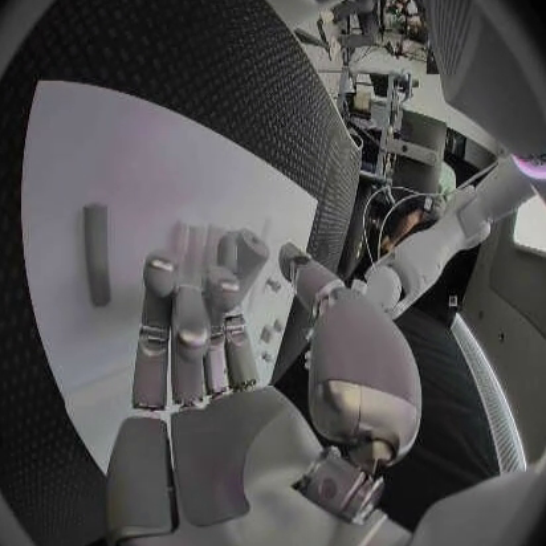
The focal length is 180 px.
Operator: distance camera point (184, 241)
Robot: Estimated at 137 millimeters.
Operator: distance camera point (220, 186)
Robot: Estimated at 151 millimeters.
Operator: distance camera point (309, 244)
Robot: Estimated at 374 millimeters.
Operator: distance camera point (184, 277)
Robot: Estimated at 143 millimeters.
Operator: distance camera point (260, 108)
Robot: Estimated at 161 millimeters.
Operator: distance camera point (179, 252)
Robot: Estimated at 135 millimeters.
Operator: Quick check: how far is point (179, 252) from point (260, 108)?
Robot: Close to 144 millimeters.
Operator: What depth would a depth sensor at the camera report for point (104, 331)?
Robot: About 93 millimeters.
